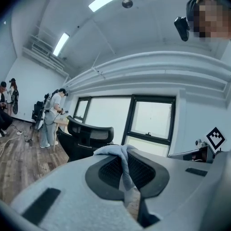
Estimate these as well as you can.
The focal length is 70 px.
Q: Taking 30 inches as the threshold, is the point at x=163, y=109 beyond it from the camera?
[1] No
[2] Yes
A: [2] Yes
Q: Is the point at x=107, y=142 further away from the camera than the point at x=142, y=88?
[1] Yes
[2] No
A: [2] No
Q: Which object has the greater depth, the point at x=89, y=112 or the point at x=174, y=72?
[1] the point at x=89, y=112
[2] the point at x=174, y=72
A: [1] the point at x=89, y=112
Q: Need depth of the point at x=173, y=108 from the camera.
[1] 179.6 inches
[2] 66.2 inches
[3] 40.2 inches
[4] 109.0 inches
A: [3] 40.2 inches
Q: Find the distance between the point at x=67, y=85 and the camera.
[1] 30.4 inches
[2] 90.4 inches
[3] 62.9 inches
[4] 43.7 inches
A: [2] 90.4 inches
